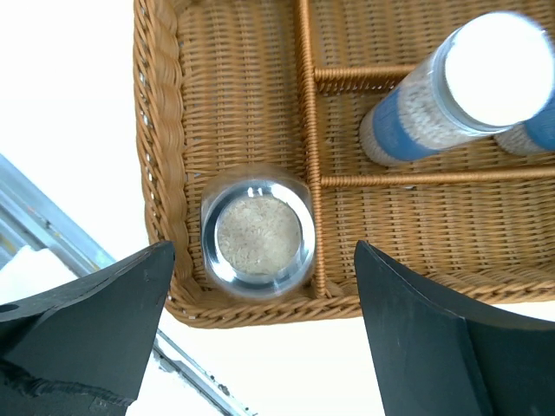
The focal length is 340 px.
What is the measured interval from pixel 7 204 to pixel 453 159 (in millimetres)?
419

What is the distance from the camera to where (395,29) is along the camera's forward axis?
315mm

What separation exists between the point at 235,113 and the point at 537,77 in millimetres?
220

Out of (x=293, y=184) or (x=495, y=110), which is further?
(x=293, y=184)

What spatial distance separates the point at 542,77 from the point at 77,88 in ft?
1.141

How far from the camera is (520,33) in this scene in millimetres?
166

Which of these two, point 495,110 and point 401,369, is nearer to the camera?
point 401,369

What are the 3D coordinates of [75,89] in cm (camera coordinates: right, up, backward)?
(-18.6, 11.3, -30.7)

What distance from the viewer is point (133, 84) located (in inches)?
9.96

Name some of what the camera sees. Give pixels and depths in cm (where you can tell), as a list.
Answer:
- woven tray (156, 130): 25.5 cm
- squat silver-lidded glass jar (257, 230)

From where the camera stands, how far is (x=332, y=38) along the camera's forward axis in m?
0.314

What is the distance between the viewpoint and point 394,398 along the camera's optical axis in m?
0.101

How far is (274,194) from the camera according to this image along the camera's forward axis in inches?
8.17

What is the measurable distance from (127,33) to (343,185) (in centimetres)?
24.2

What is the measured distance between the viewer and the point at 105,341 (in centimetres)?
9.3

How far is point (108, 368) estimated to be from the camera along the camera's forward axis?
9.5 centimetres

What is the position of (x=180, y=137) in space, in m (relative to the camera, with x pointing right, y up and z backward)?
(-0.084, 0.066, -0.295)

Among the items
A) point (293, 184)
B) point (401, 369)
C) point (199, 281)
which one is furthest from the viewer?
point (199, 281)
